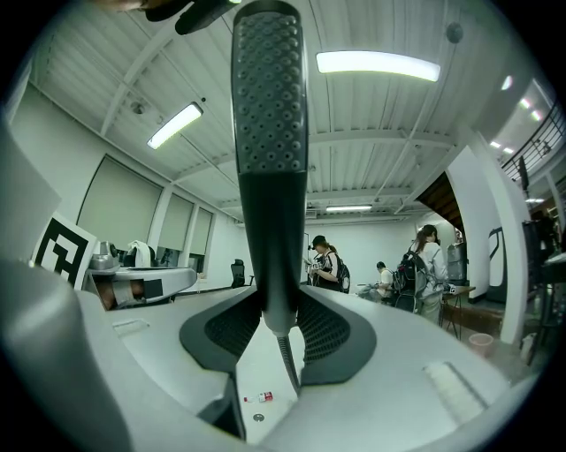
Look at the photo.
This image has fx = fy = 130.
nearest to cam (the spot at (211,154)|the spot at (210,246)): the spot at (211,154)
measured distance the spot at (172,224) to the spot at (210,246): 1.3 m
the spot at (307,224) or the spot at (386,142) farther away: the spot at (307,224)
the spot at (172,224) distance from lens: 2.8 m
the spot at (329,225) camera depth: 4.2 m
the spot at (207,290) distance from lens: 3.4 m
